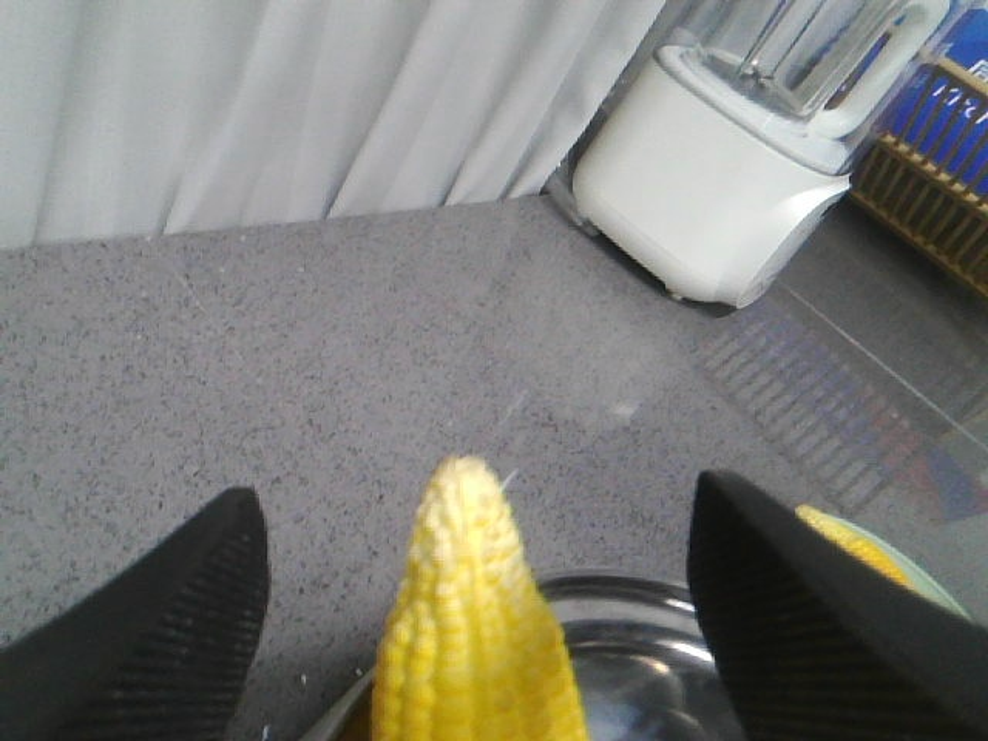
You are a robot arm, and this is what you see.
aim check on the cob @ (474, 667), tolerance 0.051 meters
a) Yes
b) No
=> a
